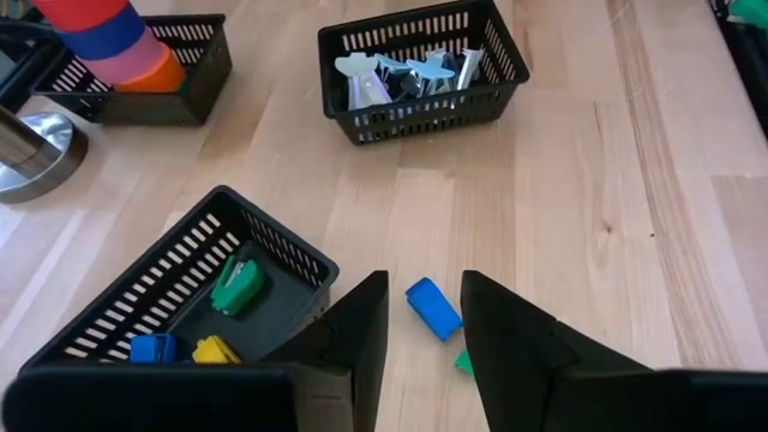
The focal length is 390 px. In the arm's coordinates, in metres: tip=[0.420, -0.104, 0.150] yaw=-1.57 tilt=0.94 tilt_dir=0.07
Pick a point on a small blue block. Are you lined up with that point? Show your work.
Small blue block: at (427, 300)
Going straight down, the gripper lands at: (426, 390)
Offset right in the image ~ 0.003 m
Offset up in the image ~ 0.049 m
Image right, in the arm's axes = (cos(yaw), sin(yaw)) = (cos(-1.57), sin(-1.57)) = (0.001, -1.000)
Image up, in the arm's axes = (-sin(yaw), cos(yaw)) = (1.000, 0.001)
Move = offset right * image right + offset up * image up = 0.003 * (0.001, -1.000) + 0.049 * (1.000, 0.001) = (0.049, -0.003) m
Goal = tip + move = (0.420, -0.104) + (0.049, -0.003) = (0.469, -0.107) m
Distance to move = sqrt(0.049**2 + (-0.003)**2) = 0.049 m
Lined up (within 0.02 m)? 0.049 >= 0.02, so no
